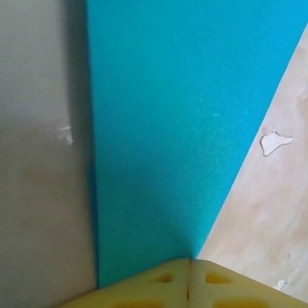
[request] Fingertips: closer than 1 in to the paper plane at (182, 83)?
[reply] no
